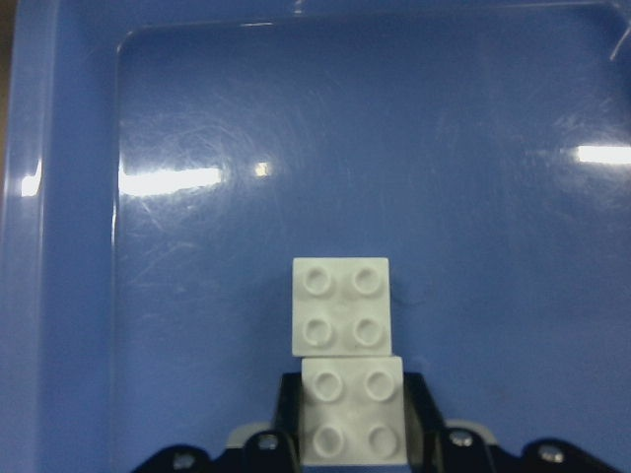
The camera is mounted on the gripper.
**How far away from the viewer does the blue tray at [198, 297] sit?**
The blue tray at [198, 297] sits about 167 mm away.

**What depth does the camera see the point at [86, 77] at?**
172 mm.

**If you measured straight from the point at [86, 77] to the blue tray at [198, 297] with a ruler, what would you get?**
About 93 mm apart.

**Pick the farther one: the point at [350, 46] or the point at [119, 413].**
The point at [350, 46] lies farther out.

